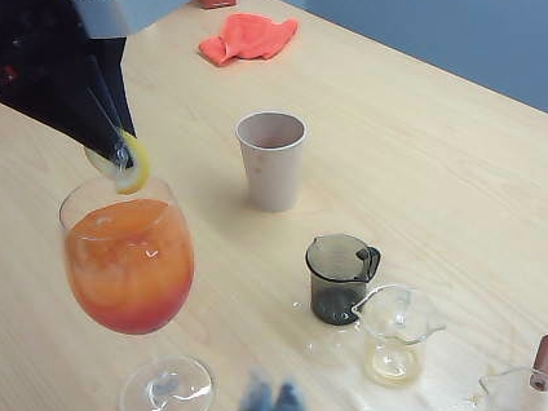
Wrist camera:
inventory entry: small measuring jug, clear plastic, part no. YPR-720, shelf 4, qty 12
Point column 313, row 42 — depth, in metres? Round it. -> 1.02
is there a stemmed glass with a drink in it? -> yes, there's a stemmed glass with a drink in it.
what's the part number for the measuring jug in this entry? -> the part number is YPR-720.
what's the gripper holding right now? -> it's holding a slice of citrus that looks like lemon.
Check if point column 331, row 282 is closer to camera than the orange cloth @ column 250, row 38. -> yes
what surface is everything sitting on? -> a light wood-look table
